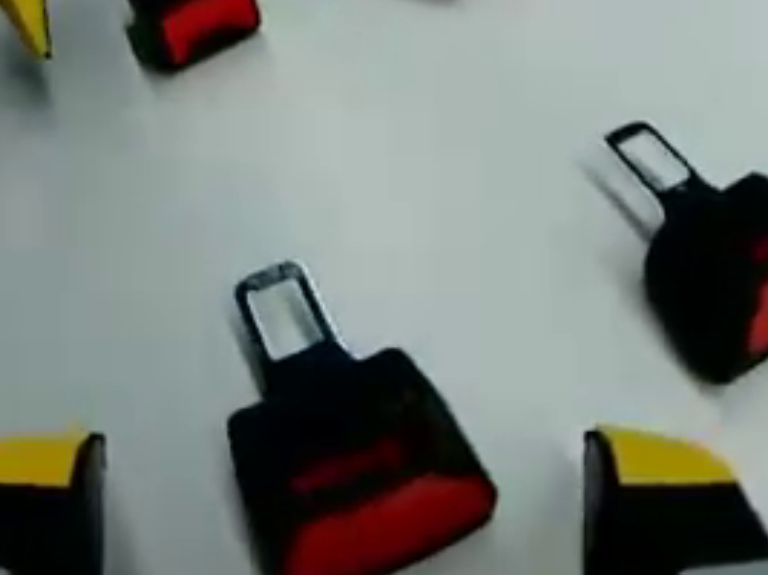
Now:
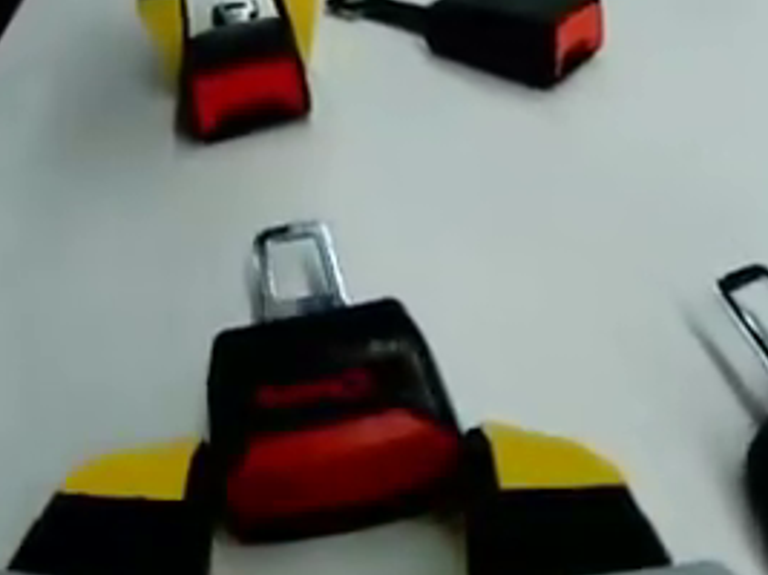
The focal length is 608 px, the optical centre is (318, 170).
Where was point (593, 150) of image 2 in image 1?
[494, 42]
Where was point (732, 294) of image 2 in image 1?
[618, 146]
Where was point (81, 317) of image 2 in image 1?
[83, 238]
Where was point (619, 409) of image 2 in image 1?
[535, 242]
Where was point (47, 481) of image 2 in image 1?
[86, 375]
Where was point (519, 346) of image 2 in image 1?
[447, 202]
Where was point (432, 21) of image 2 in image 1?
out of view
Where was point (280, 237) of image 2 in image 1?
moved
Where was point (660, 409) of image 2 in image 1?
[568, 240]
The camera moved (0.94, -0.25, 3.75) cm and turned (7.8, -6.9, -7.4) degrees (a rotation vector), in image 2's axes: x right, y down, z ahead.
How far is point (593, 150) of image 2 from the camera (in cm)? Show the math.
Match in image 1: (494, 42)
Lens distortion: too large to triangulate
Depth by eye ≈ 20.4 cm
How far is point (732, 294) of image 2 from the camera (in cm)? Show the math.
Match in image 1: (618, 146)
Lens distortion: too large to triangulate
Depth by eye ≈ 12.8 cm
